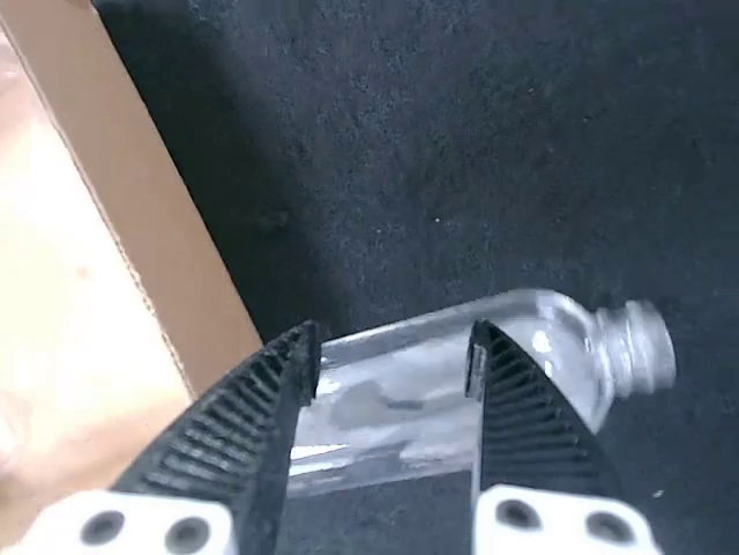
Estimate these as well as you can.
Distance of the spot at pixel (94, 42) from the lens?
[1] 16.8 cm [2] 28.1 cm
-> [1]
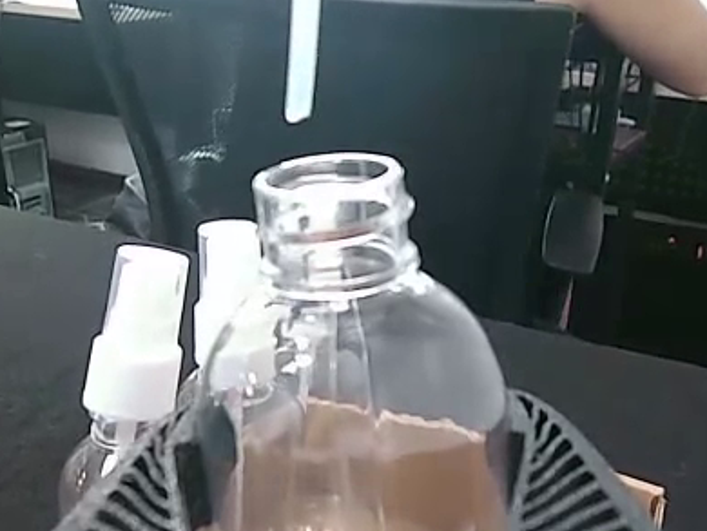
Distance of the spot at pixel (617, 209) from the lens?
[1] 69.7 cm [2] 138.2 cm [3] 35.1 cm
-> [2]
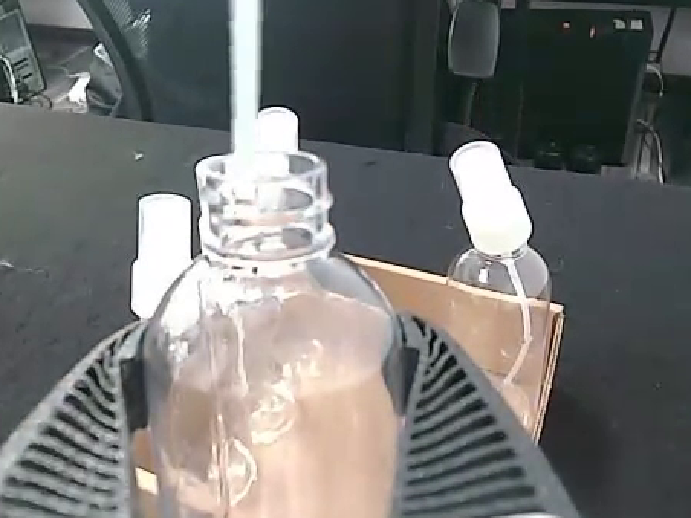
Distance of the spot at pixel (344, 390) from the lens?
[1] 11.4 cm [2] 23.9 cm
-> [1]
